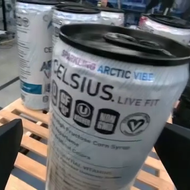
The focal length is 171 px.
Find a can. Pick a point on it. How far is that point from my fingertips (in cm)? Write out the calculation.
Where the fingertips would meet: pixel (85, 126), depth ≈ 11.0 cm
Can: pixel (114, 105), depth ≈ 5.5 cm
Forward = object depth - fingertip depth = 5.5 - 11.0 = -5.5 cm
Right of the fingertips ≈ 0.4 cm
Down from the fingertips ≈ -1.6 cm
Distance = √(forward² + right² + down²) = √((-5.5)² + 0.4² + (-1.6)²) = 5.7 cm
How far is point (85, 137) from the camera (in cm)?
6.5
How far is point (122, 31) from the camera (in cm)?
8.6
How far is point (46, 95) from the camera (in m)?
0.262
